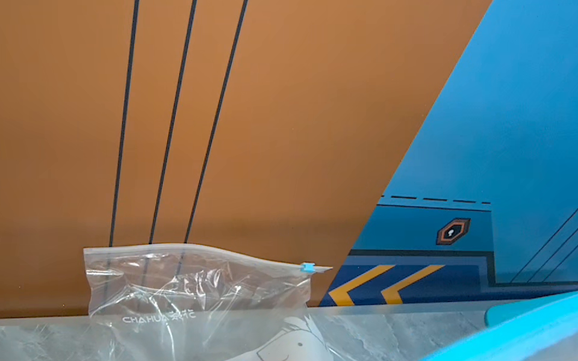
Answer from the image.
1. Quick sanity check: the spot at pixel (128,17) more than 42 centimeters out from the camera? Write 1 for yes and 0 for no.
0
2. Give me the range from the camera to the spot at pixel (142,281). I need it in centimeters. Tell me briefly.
Estimated at 38.0 centimeters.
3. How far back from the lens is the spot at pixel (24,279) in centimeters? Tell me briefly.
I'd estimate 34.2 centimeters.
